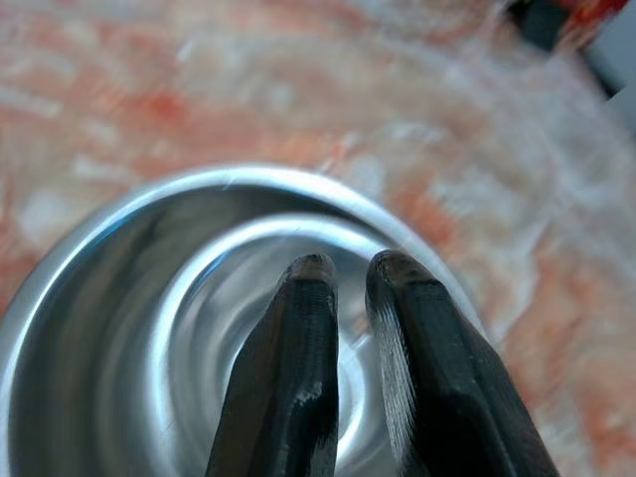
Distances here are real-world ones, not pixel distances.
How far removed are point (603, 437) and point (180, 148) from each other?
0.299 meters

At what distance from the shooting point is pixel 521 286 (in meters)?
0.279

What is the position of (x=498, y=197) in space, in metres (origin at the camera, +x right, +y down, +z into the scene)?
(0.148, -0.034, 0.333)

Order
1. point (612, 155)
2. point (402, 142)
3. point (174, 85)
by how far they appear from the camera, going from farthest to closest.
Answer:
1. point (612, 155)
2. point (402, 142)
3. point (174, 85)

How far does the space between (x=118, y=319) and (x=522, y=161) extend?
0.374 m

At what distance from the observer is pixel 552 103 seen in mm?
509

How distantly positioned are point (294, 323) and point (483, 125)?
0.393m

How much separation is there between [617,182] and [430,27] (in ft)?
0.947

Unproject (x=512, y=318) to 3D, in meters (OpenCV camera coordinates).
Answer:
(0.124, 0.052, 0.258)

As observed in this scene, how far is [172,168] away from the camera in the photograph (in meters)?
0.229

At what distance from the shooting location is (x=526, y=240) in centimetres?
31.2

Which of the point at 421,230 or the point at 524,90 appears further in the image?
the point at 524,90

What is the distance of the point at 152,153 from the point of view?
0.230 metres

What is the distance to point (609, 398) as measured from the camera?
24.8 centimetres

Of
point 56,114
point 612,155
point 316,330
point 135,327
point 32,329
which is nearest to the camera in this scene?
point 316,330

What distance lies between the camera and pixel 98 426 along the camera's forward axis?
13.3cm

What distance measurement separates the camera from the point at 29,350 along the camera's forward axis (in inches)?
4.65

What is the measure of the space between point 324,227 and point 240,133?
12.3 cm

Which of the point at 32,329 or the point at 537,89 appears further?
the point at 537,89

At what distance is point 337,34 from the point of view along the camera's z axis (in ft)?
1.322

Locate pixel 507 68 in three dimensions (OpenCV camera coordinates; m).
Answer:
(0.247, -0.224, 0.525)

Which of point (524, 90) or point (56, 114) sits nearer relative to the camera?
point (56, 114)

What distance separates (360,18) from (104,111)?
32.1cm
